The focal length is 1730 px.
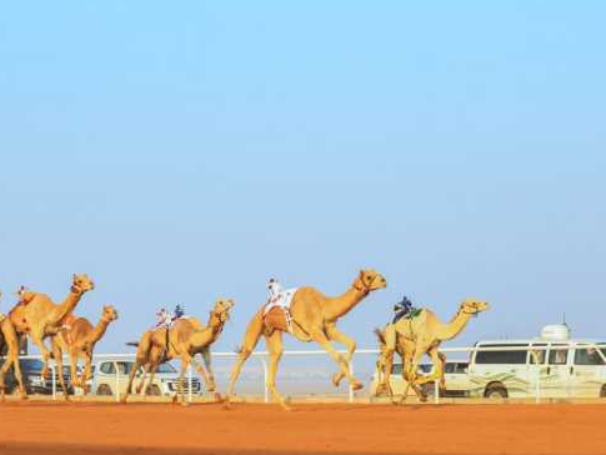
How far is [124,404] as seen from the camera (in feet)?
112

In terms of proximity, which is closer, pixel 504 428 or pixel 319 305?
pixel 504 428

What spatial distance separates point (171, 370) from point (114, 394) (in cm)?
397

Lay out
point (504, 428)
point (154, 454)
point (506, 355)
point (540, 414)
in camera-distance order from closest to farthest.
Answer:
point (154, 454) < point (504, 428) < point (540, 414) < point (506, 355)

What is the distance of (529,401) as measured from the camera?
32.7 meters

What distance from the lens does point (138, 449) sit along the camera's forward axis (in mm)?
18104

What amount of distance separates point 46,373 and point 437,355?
8642 mm

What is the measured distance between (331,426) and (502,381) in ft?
47.5

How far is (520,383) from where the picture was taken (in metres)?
35.2

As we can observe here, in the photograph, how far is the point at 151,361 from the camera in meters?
35.9

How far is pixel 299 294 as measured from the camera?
28.0 m

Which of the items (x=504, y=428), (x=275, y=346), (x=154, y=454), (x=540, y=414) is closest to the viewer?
(x=154, y=454)

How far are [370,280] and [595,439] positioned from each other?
32.8 ft

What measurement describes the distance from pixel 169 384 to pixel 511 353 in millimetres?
11845

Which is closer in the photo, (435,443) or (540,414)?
(435,443)

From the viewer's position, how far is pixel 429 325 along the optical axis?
1217 inches

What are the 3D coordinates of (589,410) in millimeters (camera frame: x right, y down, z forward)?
(4232, 2708, 25642)

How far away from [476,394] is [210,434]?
16.6m

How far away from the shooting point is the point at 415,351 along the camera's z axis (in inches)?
1227

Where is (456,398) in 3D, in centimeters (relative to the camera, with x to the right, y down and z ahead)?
(324, 359, 3647)

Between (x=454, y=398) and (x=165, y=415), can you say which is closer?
(x=165, y=415)

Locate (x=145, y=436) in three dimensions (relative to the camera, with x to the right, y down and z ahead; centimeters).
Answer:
(-187, 248, 2043)

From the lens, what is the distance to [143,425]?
23.1 m
